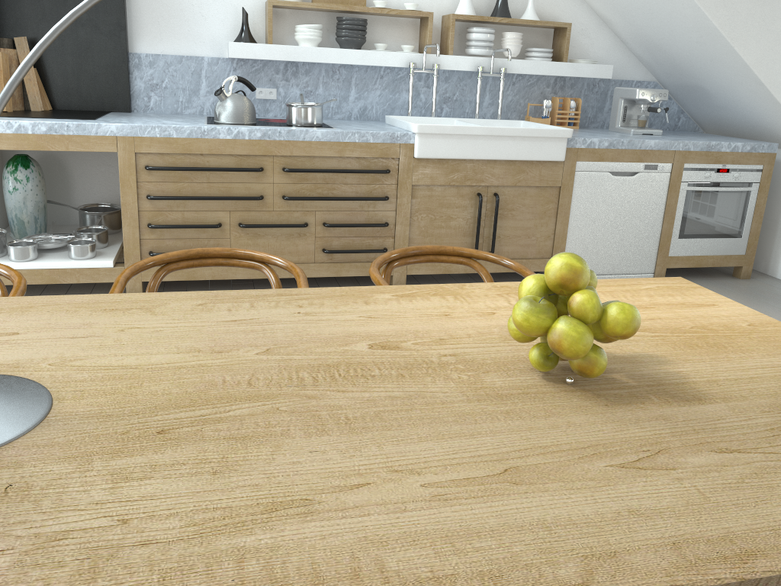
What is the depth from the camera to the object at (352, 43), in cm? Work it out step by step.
Edges: (335, 40), (365, 42)
True size across the view ≈ 20.0 cm
Size in pixels = √((365 - 335)² + (42 - 40)²) = 30 px
Focal length ≈ 680 px
Distance from the camera = focal length · true size / size in pixels = 680 · 20.0 / 30 = 453.3 cm
